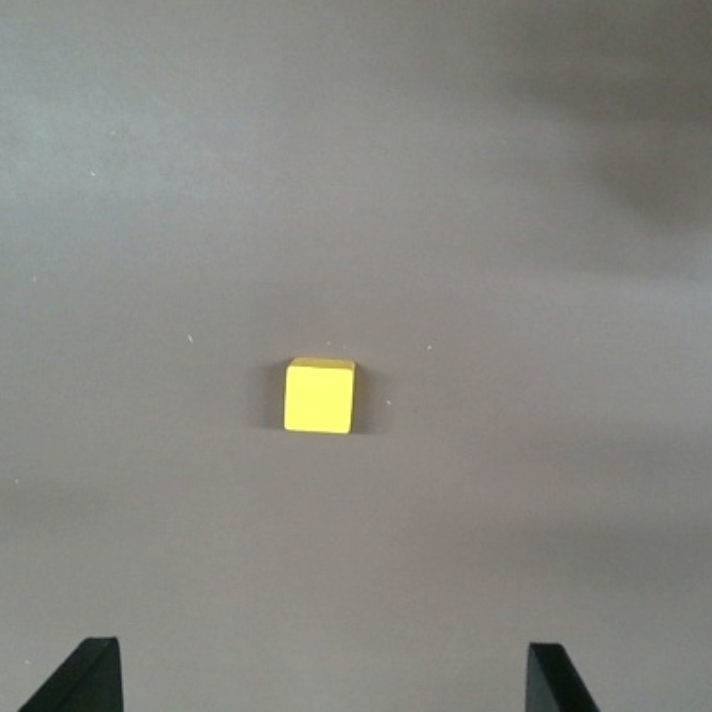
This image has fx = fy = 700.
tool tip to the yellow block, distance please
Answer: Approximately 362 mm
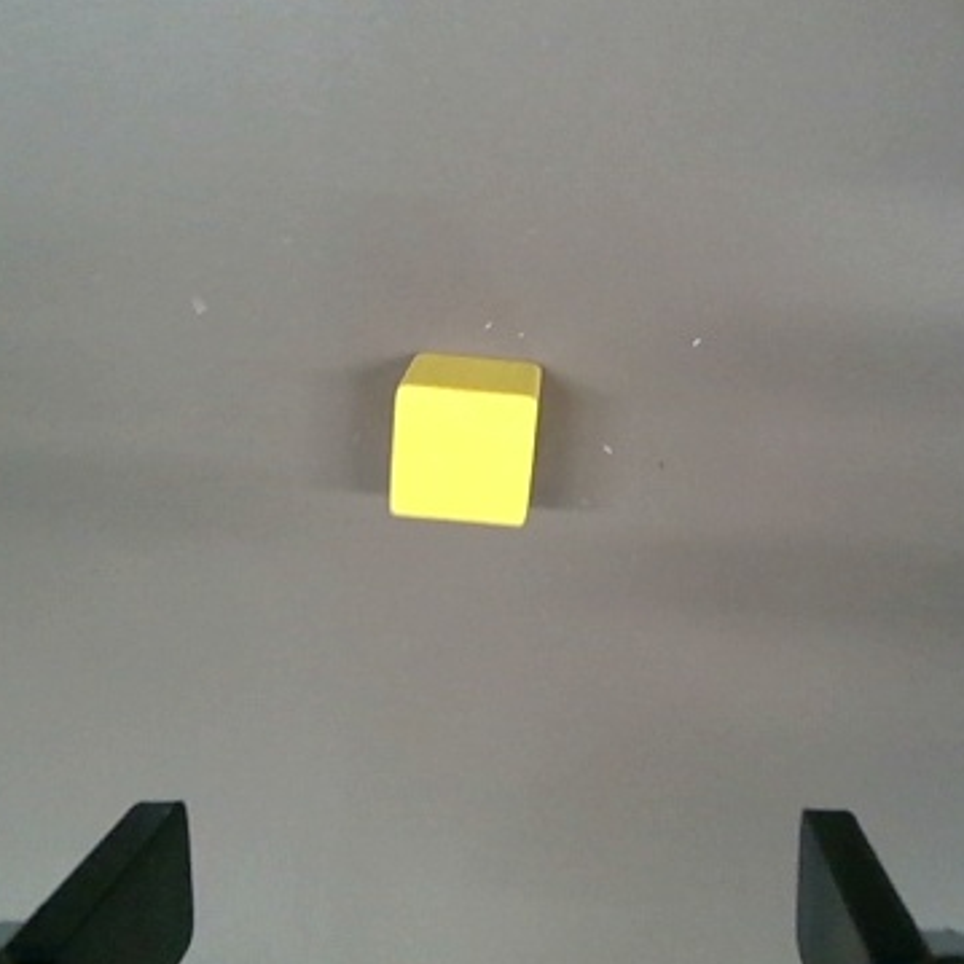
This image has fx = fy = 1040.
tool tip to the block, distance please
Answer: Approximately 215 mm
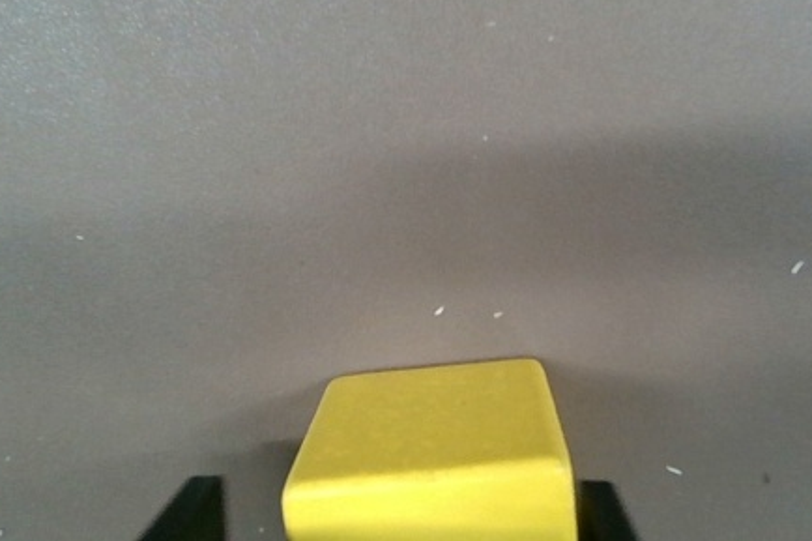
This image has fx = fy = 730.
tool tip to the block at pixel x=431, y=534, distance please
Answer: Approximately 44 mm
